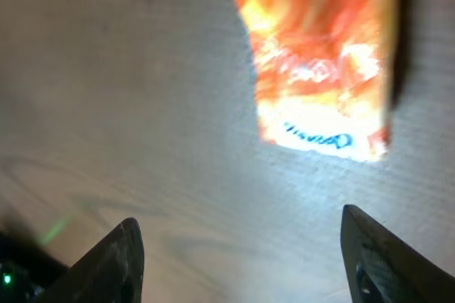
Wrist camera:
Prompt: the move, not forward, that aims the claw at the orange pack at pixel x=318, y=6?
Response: right: 2.7 cm / up: 5.6 cm

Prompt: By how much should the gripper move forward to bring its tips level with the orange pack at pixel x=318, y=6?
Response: 4.1 cm

